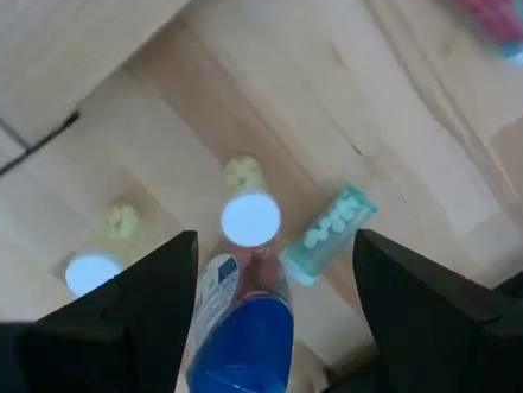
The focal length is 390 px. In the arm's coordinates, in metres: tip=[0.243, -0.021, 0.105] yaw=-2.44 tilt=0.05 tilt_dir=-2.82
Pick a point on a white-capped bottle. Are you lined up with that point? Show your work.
White-capped bottle: at (252, 217)
Going straight down, the gripper lands at: (252, 136)
Error right in the picture ≈ -0.004 m
Error up in the picture ≈ -0.020 m
Picture right, in the arm's axes = (cos(yaw), sin(yaw)) = (cos(-2.44), sin(-2.44)) = (-0.764, -0.645)
Picture up, in the arm's axes = (-sin(yaw), cos(yaw)) = (0.645, -0.764)
Move = error right · picture right + error up · picture up = -0.004 · (-0.764, -0.645) + (-0.020) · (0.645, -0.764) = (-0.010, 0.018) m
Target = tip + move = (0.243, -0.021) + (-0.010, 0.018) = (0.233, -0.003) m
Length of the move = √((-0.010)² + 0.018²) = 0.021 m
Lined up (within 0.02 m)? 0.021 ≥ 0.02, so no
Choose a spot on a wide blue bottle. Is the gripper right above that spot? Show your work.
Wide blue bottle: at (243, 334)
Going straight down, the gripper lands at: (252, 136)
Error right in the picture ≈ -0.008 m
Error up in the picture ≈ -0.069 m
Picture right, in the arm's axes = (cos(yaw), sin(yaw)) = (cos(-2.44), sin(-2.44)) = (-0.764, -0.645)
Picture up, in the arm's axes = (-sin(yaw), cos(yaw)) = (0.645, -0.764)
Move = error right · picture right + error up · picture up = -0.008 · (-0.764, -0.645) + (-0.069) · (0.645, -0.764) = (-0.038, 0.058) m
Target = tip + move = (0.243, -0.021) + (-0.038, 0.058) = (0.205, 0.037) m
Length of the move = √((-0.038)² + 0.058²) = 0.069 m
Lined up (within 0.02 m)? 0.069 ≥ 0.02, so no
